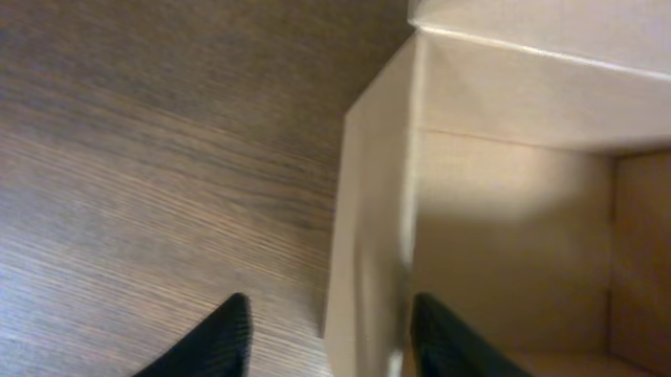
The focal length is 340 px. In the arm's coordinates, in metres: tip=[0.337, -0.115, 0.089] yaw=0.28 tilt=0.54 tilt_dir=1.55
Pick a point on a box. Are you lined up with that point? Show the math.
Box: pixel (504, 208)
Spot straight below the gripper: (303, 257)
Offset right in the image ≈ 0.122 m
Offset up in the image ≈ 0.029 m
Image right, in the arm's axes = (cos(yaw), sin(yaw)) = (cos(0.28), sin(0.28)) = (0.961, 0.276)
Image up, in the arm's axes = (-sin(yaw), cos(yaw)) = (-0.276, 0.961)
Move = offset right × image right + offset up × image up = 0.122 × (0.961, 0.276) + 0.029 × (-0.276, 0.961) = (0.109, 0.062) m
New position = tip + move = (0.337, -0.115) + (0.109, 0.062) = (0.446, -0.053) m
Distance to move = √(0.109² + 0.062²) = 0.125 m
Lined up (within 0.02 m)? 0.125 ≥ 0.02, so no
